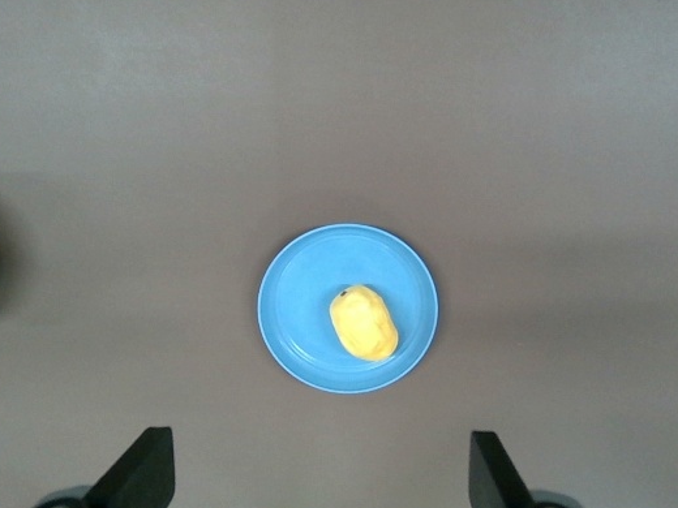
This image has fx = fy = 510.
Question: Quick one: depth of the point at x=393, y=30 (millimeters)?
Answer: 503 mm

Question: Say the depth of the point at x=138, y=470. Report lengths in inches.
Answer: 5.0 in

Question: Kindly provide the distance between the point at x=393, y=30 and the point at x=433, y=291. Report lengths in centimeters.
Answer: 27.2 cm

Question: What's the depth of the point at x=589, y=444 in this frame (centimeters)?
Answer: 60.3 cm

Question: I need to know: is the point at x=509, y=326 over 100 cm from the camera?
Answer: No

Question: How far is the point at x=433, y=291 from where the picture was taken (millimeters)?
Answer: 545 mm

